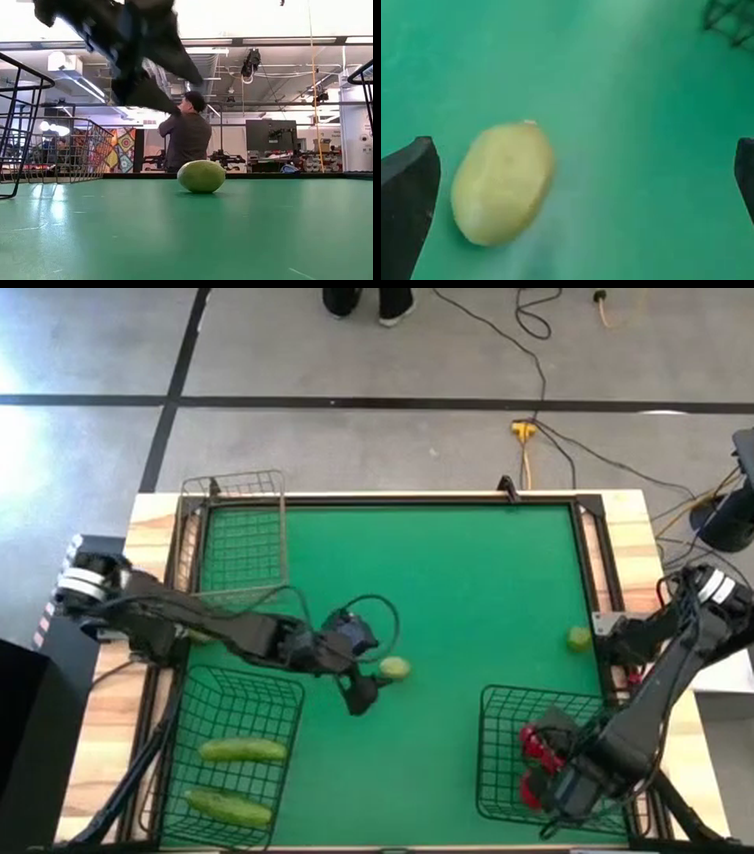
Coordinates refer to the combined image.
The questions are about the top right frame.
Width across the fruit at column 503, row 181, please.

4.0 centimeters

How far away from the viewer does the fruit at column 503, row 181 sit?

17.7 centimeters

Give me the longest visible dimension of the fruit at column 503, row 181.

6.0 centimeters

